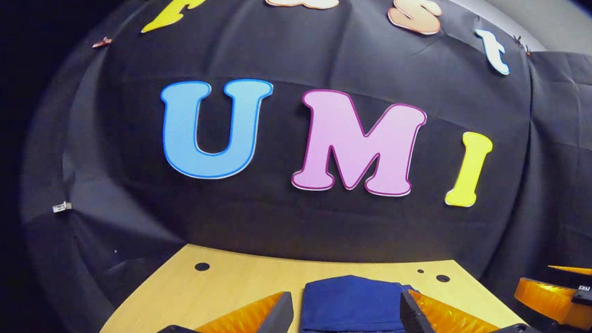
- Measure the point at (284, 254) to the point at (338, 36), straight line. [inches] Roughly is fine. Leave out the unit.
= 31
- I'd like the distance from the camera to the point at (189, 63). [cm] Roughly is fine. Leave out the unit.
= 52
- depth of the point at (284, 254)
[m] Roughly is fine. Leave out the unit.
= 0.68
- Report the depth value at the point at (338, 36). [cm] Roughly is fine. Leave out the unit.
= 52
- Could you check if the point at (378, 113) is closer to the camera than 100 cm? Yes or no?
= yes
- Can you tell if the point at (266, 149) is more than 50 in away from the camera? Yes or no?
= no
